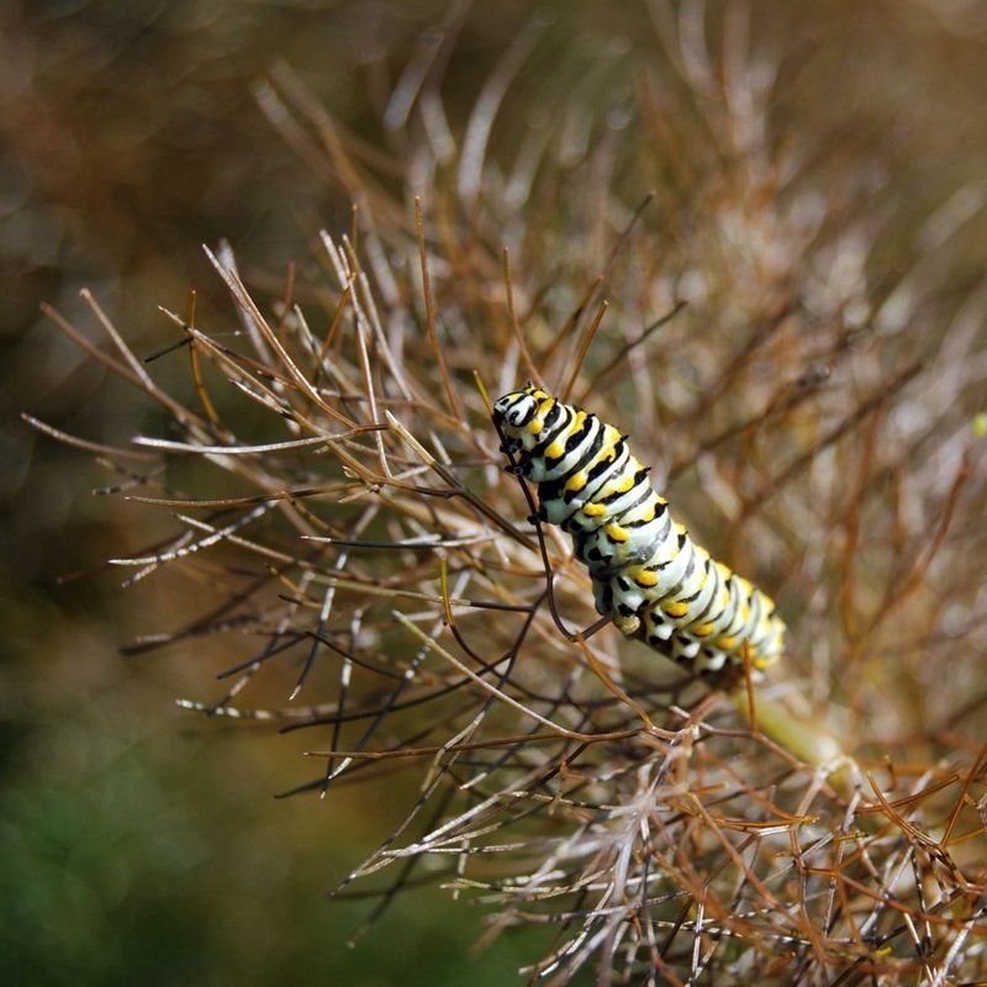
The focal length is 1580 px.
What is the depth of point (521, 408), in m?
0.136
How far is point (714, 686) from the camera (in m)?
0.167
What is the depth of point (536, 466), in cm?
13.7
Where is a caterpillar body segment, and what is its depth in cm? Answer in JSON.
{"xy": [634, 539], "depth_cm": 14.0}
